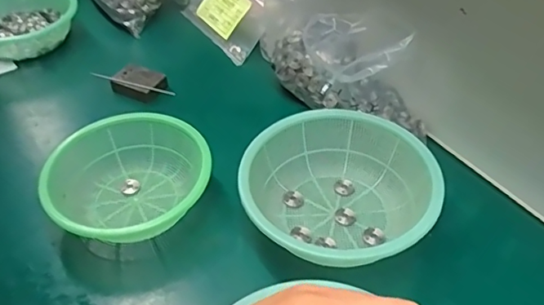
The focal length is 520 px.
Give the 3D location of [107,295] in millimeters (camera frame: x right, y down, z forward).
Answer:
(-167, 145, 523)

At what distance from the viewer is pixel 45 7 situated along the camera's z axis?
0.814 m

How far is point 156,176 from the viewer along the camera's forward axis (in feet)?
1.890

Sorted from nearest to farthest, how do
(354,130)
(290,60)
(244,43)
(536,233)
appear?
(536,233)
(354,130)
(290,60)
(244,43)

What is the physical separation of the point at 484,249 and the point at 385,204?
0.105 metres

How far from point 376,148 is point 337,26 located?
14.0 centimetres

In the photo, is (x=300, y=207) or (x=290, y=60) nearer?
(x=300, y=207)

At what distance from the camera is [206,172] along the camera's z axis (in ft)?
1.671

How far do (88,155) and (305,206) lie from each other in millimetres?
243

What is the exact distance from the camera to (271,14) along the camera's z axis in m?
0.722

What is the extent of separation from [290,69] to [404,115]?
15.1 centimetres

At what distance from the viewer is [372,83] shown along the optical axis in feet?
2.118

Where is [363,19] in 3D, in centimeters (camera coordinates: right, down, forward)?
(10.1, -14.5, 56.5)

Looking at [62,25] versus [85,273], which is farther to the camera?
[62,25]

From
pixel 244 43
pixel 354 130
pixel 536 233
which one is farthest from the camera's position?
pixel 244 43

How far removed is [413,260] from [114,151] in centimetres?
34.7

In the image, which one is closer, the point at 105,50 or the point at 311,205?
the point at 311,205

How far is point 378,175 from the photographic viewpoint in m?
0.564

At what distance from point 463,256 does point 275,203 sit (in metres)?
0.196

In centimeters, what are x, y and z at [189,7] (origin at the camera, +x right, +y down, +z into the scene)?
(-13.5, -23.9, 84.9)

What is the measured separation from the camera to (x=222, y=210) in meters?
0.558

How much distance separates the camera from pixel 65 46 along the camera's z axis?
77.7 centimetres

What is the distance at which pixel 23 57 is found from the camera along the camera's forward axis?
2.421 ft
